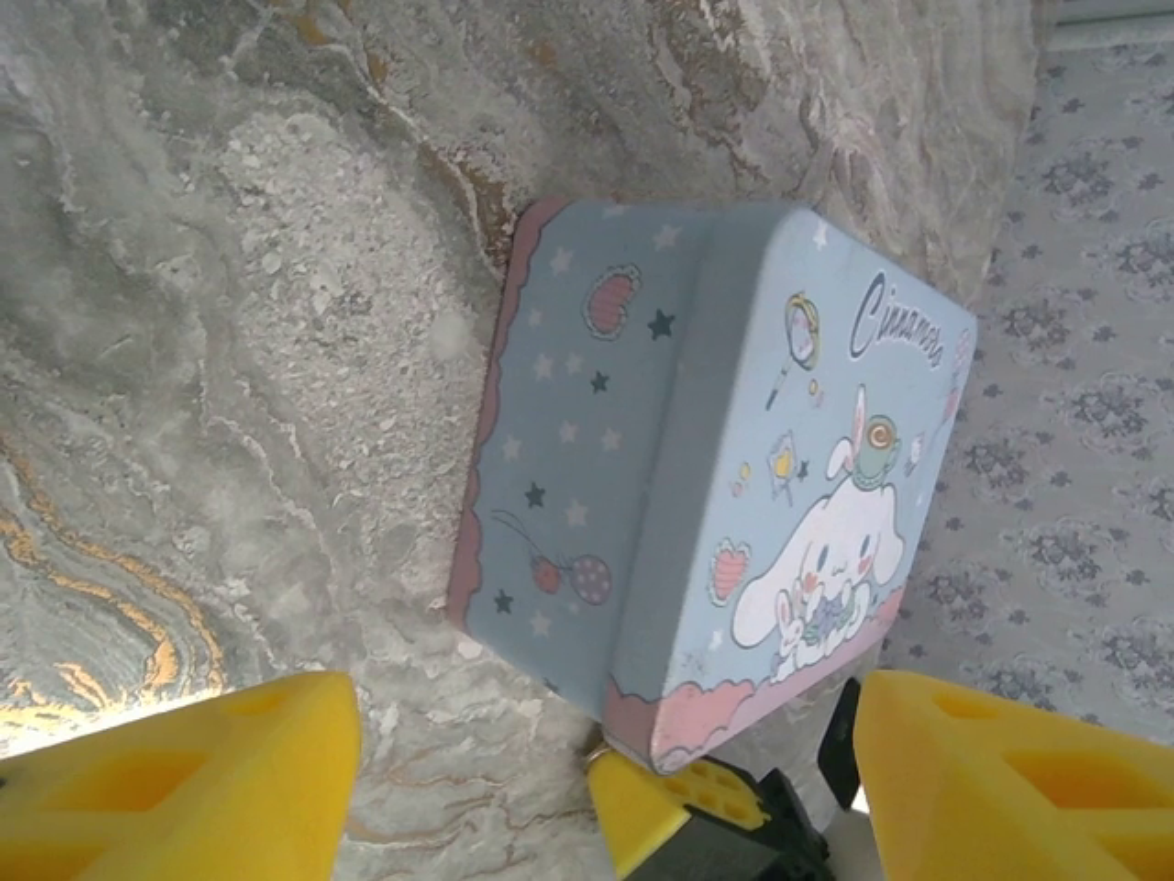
Determine whether the pale blue cartoon tin at (723, 390) is narrower than 17cm. True or false?
true

I want to know how far the pale blue cartoon tin at (723, 390) is from the camera. I need it in cm. Tell me briefly.
Estimated at 14.5cm.

